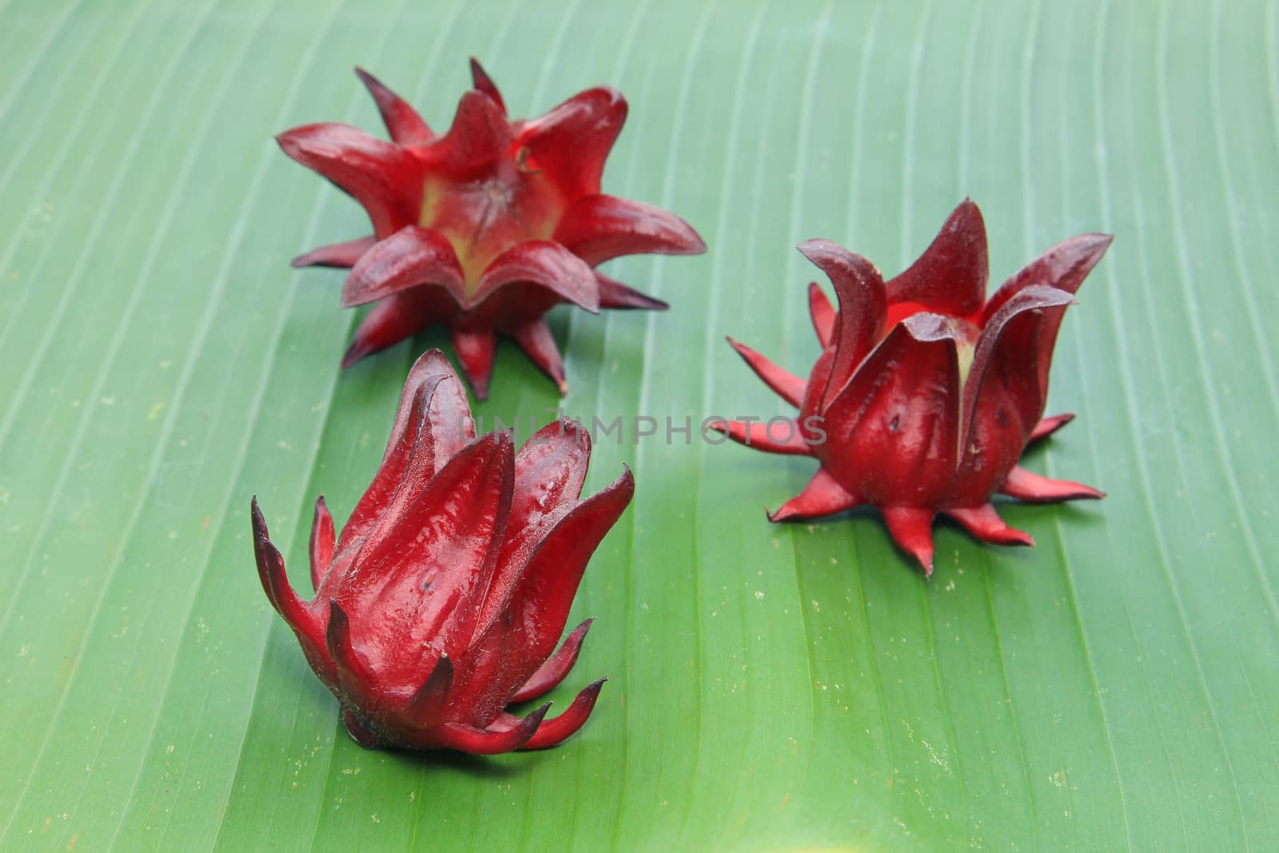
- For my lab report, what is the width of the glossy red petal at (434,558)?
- approximately 1.3 centimeters
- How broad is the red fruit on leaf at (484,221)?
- approximately 5.6 centimeters
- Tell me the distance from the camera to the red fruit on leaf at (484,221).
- approximately 22.2 centimeters
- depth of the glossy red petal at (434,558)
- approximately 17.6 centimeters
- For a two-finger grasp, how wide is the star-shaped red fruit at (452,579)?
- approximately 3.7 centimeters
